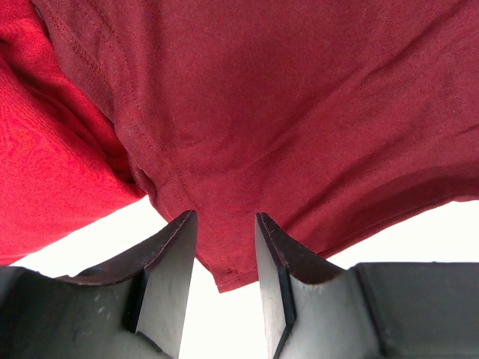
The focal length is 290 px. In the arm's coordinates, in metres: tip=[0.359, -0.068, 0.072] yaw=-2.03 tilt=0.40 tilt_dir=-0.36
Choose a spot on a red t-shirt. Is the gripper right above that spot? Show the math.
Red t-shirt: at (322, 115)
Where the gripper would land: (232, 171)
Gap right in the image ≈ 0.054 m
Gap up in the image ≈ 0.040 m
Image right, in the arm's axes = (cos(yaw), sin(yaw)) = (cos(-2.03), sin(-2.03)) = (-0.443, -0.896)
Image up, in the arm's axes = (-sin(yaw), cos(yaw)) = (0.896, -0.443)
Move = gap right × image right + gap up × image up = 0.054 × (-0.443, -0.896) + 0.040 × (0.896, -0.443) = (0.012, -0.066) m
Goal = tip + move = (0.359, -0.068) + (0.012, -0.066) = (0.371, -0.134) m
Distance to move = √(0.012² + (-0.066)²) = 0.067 m
Lined up (within 0.02 m)? 0.067 ≥ 0.02, so no
